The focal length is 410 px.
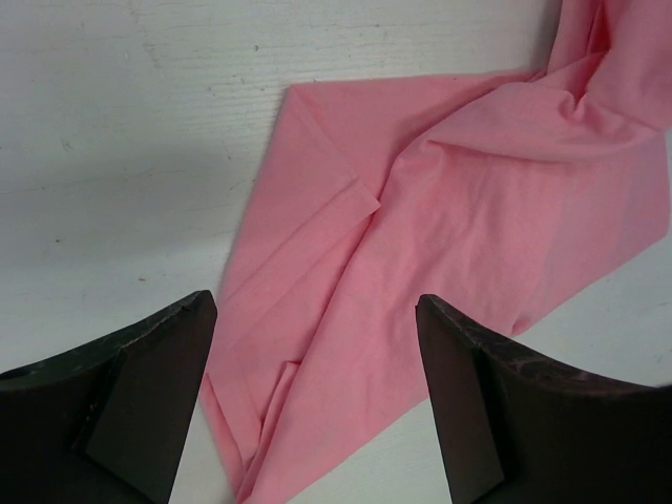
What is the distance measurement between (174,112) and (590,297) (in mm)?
336

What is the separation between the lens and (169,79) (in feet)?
0.709

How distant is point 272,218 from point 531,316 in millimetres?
211

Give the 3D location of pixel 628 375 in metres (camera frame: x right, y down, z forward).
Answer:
(0.272, 0.108, 0.369)

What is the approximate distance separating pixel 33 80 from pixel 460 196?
0.822ft

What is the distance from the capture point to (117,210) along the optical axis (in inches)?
8.89

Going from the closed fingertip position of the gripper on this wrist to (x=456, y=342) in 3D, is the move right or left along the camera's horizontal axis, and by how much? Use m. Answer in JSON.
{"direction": "right", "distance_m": 0.038}

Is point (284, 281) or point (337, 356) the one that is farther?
point (337, 356)

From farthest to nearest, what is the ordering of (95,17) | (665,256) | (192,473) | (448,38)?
(665,256), (192,473), (448,38), (95,17)

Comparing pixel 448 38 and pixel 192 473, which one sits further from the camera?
pixel 192 473

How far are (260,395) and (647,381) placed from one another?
1.173ft

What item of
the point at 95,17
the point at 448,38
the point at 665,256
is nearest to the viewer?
the point at 95,17

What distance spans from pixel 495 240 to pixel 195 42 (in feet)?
0.742

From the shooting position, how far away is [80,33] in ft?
0.659

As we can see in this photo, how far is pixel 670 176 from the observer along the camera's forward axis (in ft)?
1.066

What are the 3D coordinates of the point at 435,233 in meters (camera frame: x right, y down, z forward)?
(0.072, -0.015, 0.278)

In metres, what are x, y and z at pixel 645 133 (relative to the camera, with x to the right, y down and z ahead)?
(0.199, -0.077, 0.256)

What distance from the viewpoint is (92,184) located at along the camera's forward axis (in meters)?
0.219

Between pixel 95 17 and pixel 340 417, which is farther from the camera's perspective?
pixel 340 417

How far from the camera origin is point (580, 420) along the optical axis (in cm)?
5.3

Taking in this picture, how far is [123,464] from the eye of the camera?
0.290 ft

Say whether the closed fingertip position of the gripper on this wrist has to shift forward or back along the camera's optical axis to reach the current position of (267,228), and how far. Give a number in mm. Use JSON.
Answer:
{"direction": "forward", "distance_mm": 99}

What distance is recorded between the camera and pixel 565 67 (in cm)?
26.0

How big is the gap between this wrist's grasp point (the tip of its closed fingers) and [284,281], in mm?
111

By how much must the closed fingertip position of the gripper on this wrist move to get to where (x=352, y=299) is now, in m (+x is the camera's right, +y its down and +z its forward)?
(0.021, 0.012, 0.126)

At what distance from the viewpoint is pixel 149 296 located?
0.242 metres

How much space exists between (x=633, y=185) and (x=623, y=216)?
25mm
